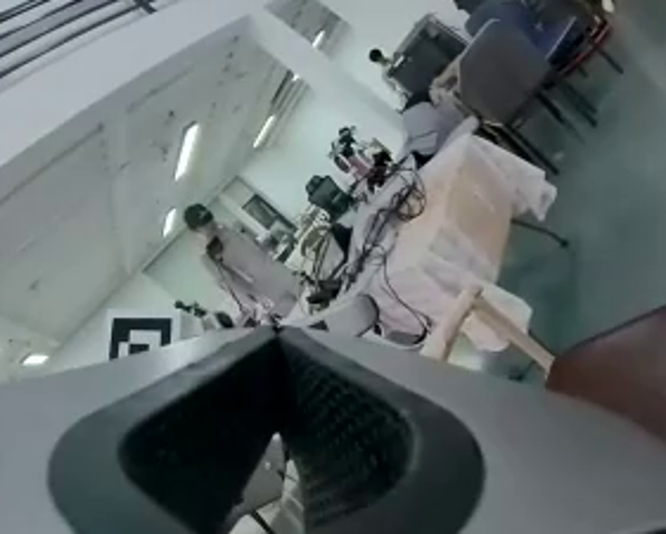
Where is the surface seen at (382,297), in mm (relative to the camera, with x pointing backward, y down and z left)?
(-1190, 101, -159)

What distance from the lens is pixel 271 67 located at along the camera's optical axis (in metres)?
4.294

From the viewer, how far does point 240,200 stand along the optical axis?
17.487ft

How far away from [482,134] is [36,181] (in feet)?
10.610

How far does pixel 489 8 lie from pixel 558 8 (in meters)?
0.515

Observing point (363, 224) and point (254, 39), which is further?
point (254, 39)

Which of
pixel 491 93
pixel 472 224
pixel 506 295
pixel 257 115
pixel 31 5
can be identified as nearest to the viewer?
pixel 506 295

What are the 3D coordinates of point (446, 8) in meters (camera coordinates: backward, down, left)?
(-2.549, -2.170, -1.090)

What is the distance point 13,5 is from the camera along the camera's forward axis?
65.64 inches

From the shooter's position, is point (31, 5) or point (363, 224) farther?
point (31, 5)

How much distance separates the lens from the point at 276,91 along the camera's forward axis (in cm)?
471.2

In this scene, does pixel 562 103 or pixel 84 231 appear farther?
pixel 84 231

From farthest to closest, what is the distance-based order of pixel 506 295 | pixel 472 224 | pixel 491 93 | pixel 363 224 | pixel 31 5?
pixel 31 5 > pixel 491 93 > pixel 363 224 > pixel 472 224 > pixel 506 295

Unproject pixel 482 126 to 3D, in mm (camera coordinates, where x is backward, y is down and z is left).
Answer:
(-1973, -783, -917)

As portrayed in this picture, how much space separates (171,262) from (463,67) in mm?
4956

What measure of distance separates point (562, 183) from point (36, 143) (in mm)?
2915

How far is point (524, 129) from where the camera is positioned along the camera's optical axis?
7.277ft

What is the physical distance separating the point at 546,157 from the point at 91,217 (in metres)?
4.106

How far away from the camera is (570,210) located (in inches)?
59.31

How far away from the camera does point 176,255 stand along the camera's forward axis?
5.222 meters

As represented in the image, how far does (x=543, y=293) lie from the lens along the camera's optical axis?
1.402 m

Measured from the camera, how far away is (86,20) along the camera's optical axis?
1.966 metres

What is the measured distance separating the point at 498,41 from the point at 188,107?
130.59 inches
